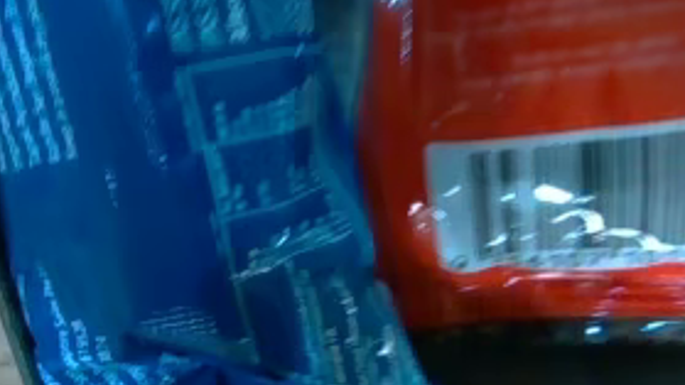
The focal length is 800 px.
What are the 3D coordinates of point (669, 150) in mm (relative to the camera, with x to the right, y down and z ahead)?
(40, -5, 100)

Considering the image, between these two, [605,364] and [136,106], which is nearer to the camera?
[136,106]

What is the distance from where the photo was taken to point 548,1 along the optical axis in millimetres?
98

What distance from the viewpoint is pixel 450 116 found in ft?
0.330

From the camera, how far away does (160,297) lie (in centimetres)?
9.3

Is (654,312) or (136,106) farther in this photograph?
(654,312)

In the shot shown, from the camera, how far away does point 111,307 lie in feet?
0.303

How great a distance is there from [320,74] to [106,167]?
2.7 cm

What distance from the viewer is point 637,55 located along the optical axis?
0.099m

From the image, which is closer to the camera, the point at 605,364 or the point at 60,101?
the point at 60,101

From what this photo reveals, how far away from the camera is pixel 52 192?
8.9 centimetres

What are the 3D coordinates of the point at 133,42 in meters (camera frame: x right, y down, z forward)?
(-0.022, -0.016, 0.085)

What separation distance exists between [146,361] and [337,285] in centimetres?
2.5

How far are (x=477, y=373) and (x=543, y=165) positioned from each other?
0.029 m

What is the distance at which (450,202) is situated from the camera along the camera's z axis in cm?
10.3

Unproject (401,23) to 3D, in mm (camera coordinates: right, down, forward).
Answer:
(7, -21, 100)

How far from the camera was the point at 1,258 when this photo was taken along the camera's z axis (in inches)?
3.60

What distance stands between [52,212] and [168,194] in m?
0.013

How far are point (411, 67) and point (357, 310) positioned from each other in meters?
0.031

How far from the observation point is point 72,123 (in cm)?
8.7

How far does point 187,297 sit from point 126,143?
0.77 inches
